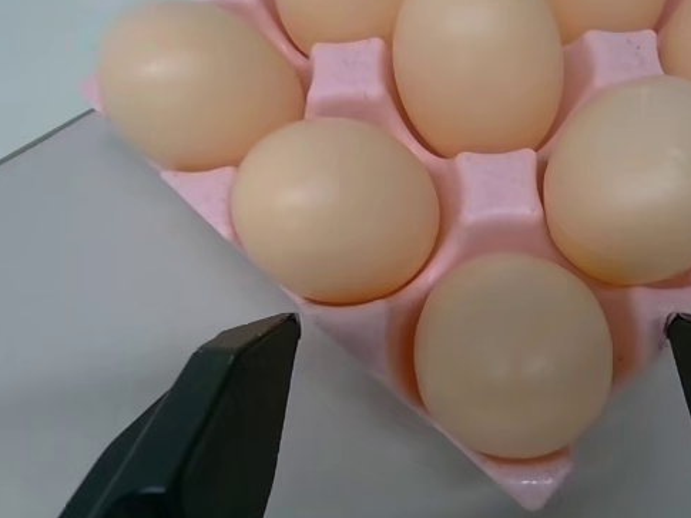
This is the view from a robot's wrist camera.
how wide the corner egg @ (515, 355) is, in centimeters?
3.4cm
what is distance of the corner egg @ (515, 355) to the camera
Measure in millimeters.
91mm
